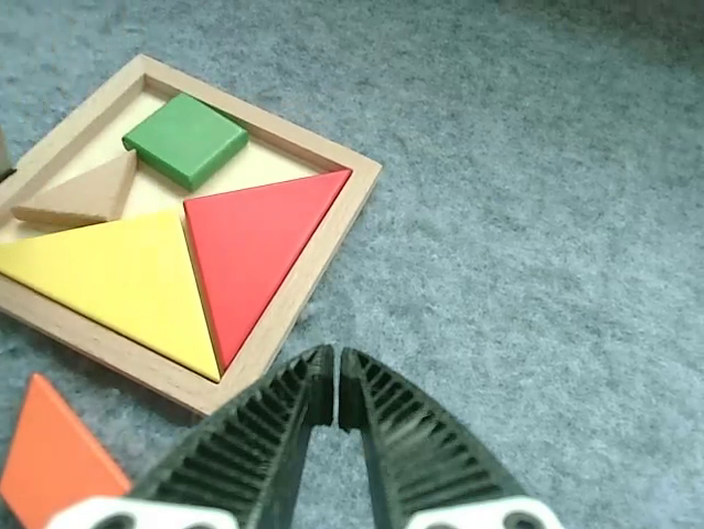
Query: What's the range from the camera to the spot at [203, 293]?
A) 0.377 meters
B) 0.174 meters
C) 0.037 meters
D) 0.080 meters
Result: B
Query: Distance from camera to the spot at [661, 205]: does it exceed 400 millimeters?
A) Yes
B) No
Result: B
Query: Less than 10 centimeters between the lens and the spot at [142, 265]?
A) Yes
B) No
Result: B
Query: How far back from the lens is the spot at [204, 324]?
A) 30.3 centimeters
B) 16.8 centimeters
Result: B
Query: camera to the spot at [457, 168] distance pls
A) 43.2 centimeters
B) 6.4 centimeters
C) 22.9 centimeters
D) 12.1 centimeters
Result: C
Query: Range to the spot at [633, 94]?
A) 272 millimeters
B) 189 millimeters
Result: A
